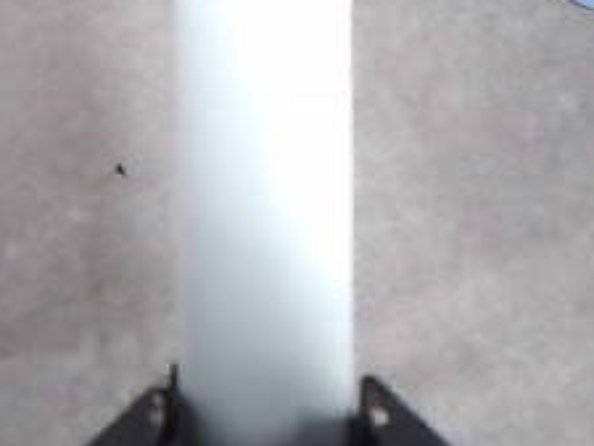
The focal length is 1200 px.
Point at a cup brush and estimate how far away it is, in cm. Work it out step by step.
Position in the image: (257, 19)
Endpoints: (175, 175), (352, 173)
Span in the image = sqrt((352 - 175)^2 + (175 - 173)^2) = 177 px
Physical span ≈ 1.7 cm
Distance from the camera = focal length * physical span / span in the image = 1200 * 1.7 / 177 = 11.5 cm
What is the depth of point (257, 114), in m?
0.114
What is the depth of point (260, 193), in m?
0.115
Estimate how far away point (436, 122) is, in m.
0.403
